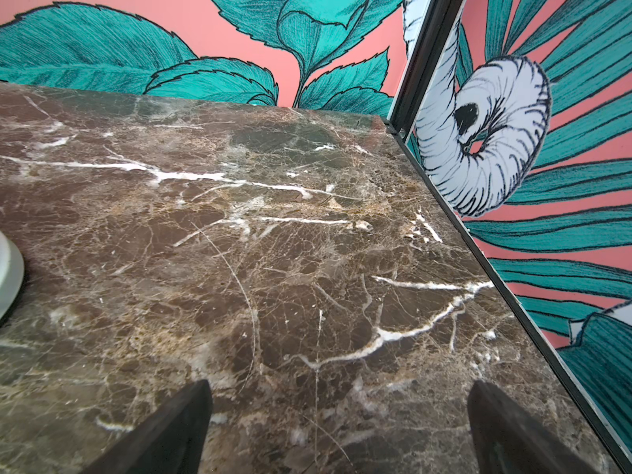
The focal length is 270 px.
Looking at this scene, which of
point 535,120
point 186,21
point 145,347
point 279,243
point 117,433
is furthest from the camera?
point 186,21

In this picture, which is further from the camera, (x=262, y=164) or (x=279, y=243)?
(x=262, y=164)

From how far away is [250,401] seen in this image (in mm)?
151

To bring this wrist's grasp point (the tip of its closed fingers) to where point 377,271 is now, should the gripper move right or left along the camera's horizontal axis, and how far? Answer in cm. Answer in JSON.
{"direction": "right", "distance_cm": 4.6}

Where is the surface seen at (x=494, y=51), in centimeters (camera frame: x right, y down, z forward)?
(21.0, -20.3, 30.1)

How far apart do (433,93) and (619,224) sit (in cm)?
29.4

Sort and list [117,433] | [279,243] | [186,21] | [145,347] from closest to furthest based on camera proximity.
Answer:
[117,433] < [145,347] < [279,243] < [186,21]

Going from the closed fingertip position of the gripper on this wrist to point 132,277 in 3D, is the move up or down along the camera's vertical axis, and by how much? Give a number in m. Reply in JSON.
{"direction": "up", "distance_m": 0.028}

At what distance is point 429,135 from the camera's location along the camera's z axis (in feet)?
1.373

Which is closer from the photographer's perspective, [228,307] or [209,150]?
[228,307]

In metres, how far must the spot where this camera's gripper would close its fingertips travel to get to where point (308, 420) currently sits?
0.071

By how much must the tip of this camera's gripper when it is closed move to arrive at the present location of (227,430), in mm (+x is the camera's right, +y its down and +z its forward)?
(-53, 42, 49)

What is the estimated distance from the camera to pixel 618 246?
198 millimetres

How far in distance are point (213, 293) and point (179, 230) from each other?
2.46 inches

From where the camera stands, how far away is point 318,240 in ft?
0.765

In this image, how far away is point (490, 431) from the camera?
74mm

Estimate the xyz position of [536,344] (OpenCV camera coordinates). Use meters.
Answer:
(0.181, 0.082, 0.200)

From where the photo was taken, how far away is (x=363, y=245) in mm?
237

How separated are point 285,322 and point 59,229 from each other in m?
0.171

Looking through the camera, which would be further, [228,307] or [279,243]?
[279,243]

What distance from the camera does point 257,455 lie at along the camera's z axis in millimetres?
136

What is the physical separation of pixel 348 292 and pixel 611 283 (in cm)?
22.3

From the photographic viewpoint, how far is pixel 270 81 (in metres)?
0.394

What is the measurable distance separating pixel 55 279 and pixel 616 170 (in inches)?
16.32

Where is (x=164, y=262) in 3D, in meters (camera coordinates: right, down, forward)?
(-0.107, 0.017, 0.199)

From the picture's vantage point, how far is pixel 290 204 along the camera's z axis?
25.7cm

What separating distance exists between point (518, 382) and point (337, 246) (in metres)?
0.164
